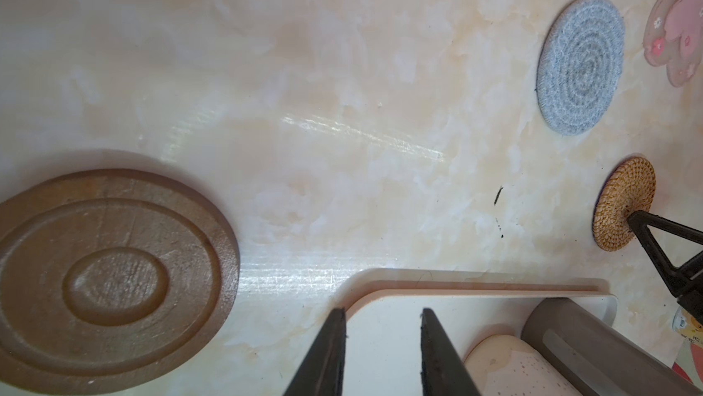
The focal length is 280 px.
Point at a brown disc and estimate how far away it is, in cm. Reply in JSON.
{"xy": [106, 280], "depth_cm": 13.9}
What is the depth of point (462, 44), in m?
0.194
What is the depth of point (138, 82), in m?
0.131
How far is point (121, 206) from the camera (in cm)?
13.3
